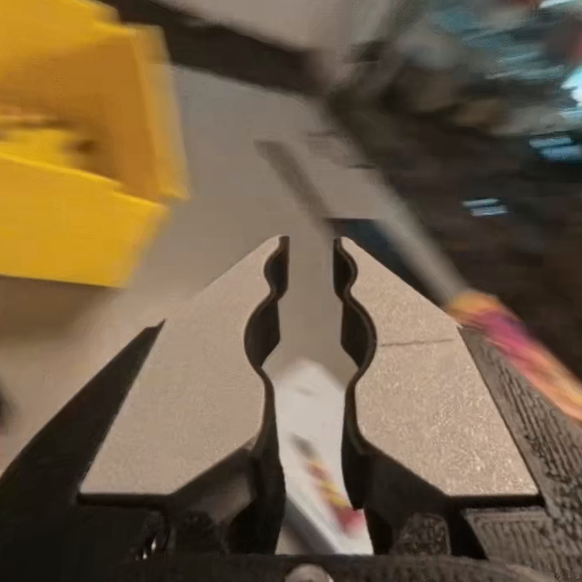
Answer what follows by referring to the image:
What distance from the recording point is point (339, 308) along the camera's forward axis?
0.426 m

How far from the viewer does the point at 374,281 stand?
110 mm

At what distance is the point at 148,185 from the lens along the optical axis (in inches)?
11.48

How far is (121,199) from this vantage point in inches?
9.78

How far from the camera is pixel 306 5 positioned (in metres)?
3.079

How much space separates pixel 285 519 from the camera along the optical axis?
0.901ft

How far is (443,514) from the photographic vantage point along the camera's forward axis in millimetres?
62

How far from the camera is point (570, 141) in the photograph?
12.169 feet

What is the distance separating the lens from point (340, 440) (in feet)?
1.023

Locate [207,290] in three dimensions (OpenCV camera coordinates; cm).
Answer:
(-2.0, 0.0, 10.9)

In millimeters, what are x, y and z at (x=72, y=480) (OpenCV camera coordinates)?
(-32, 28, 69)
